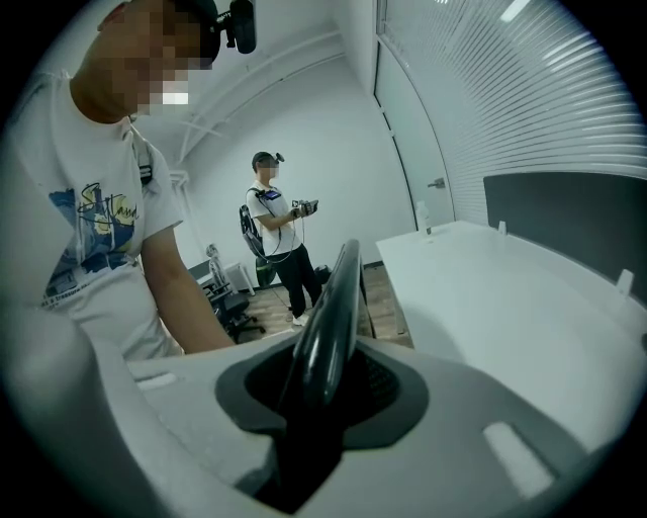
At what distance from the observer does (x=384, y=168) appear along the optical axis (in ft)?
5.717

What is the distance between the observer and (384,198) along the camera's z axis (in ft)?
6.241

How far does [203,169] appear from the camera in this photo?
2234 mm

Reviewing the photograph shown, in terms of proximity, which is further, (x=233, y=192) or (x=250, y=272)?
(x=250, y=272)

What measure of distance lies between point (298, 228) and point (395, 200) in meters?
1.478

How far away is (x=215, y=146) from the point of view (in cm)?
204.6

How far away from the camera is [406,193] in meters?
1.760

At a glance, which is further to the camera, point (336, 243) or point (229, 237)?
point (229, 237)

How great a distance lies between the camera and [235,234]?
258.9 centimetres

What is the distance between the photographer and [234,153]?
2060mm

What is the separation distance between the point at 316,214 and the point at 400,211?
1.201 meters

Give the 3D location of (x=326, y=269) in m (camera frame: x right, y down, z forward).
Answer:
(0.033, 0.141, 2.446)

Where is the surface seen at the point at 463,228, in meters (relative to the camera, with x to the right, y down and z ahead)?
(0.753, -0.177, 0.642)

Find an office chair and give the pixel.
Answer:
(228, 297)

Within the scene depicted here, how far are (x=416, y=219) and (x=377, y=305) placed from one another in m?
1.209

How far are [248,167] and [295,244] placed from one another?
186.8 centimetres

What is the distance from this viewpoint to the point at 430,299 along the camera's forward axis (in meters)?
0.331

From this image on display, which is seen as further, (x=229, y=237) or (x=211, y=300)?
(x=229, y=237)
